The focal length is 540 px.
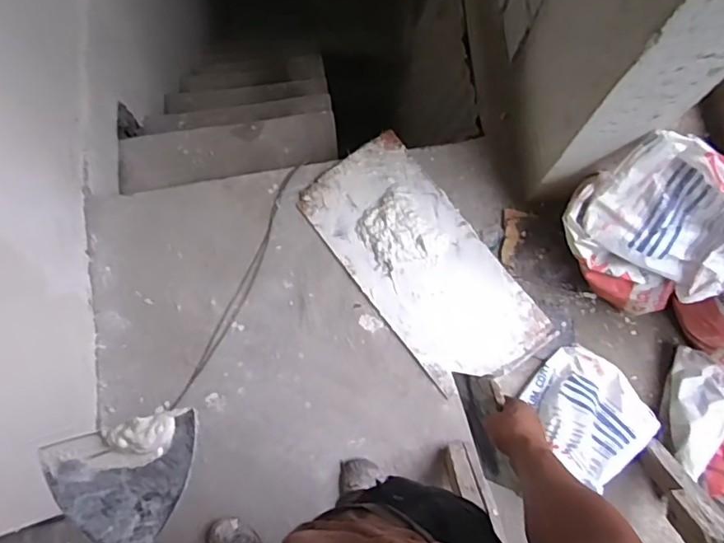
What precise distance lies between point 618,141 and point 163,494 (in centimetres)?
116.6

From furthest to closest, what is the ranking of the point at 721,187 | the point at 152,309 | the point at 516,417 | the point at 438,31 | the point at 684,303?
the point at 438,31 > the point at 152,309 > the point at 684,303 > the point at 721,187 > the point at 516,417

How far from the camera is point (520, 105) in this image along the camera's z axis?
157.0 centimetres

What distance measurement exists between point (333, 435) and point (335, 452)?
45 millimetres

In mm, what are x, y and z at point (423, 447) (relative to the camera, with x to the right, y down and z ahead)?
(164, 469, 1425)

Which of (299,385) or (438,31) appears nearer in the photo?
(299,385)

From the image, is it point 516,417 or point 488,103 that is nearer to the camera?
point 516,417

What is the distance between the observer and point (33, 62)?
1.42m

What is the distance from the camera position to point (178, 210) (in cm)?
155.1

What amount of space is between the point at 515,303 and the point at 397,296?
0.34 m

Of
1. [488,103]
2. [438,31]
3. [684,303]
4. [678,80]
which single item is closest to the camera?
[678,80]

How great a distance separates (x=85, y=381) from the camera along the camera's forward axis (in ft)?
4.48

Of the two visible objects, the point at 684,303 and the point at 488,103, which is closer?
the point at 684,303

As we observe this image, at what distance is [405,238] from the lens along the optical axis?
154.3 centimetres

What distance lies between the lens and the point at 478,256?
155.8 cm

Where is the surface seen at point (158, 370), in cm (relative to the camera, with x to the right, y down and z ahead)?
(-54.8, 26.6, 146.1)

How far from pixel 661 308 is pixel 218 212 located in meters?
1.28

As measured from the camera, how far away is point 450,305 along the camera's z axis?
152.6 cm

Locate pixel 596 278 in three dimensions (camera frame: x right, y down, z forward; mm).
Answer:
(615, 20, 1396)

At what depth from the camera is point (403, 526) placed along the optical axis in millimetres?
585

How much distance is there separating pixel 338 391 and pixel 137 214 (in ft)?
2.48

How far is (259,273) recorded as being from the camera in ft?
5.05

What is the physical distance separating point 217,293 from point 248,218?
0.23 meters
